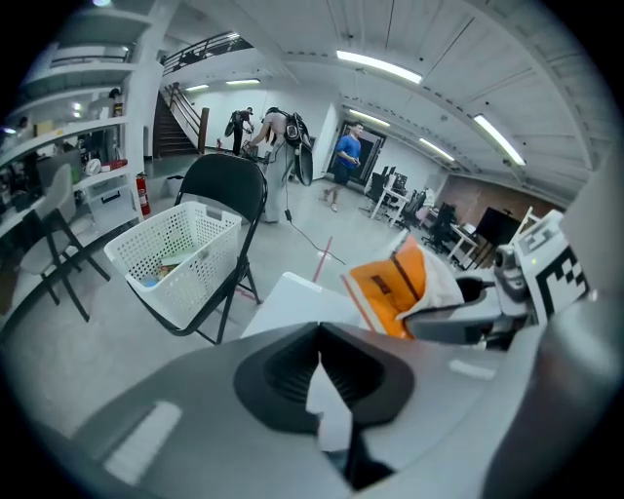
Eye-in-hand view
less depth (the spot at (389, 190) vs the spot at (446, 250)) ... the spot at (389, 190)
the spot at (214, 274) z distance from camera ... 39 centimetres
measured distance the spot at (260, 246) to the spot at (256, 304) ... 62 centimetres
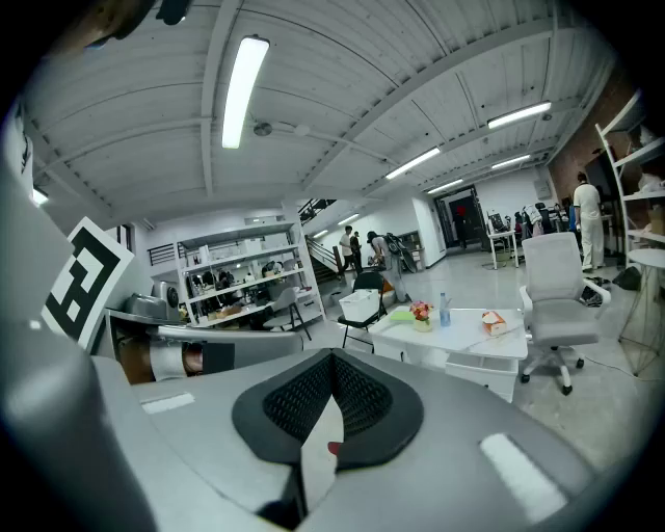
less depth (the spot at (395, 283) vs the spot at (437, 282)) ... the spot at (395, 283)
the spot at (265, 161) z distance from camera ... 218 centimetres
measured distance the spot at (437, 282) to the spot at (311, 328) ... 278 centimetres
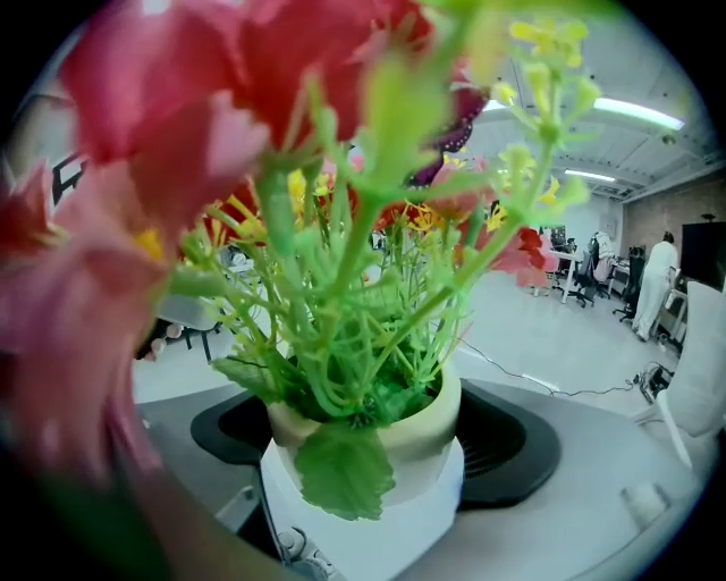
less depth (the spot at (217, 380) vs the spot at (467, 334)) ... the spot at (217, 380)
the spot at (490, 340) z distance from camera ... 123 centimetres
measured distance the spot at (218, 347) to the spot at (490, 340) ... 238 centimetres
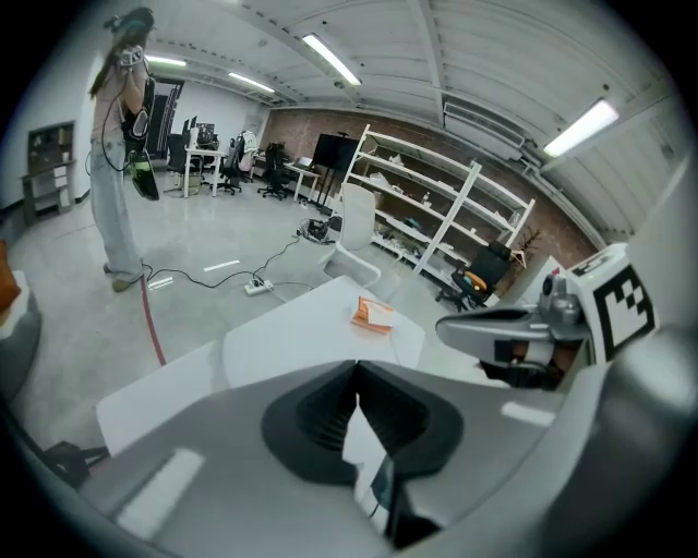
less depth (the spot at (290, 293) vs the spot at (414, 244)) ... the spot at (290, 293)
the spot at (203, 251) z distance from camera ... 111 centimetres
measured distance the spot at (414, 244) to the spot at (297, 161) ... 363 centimetres
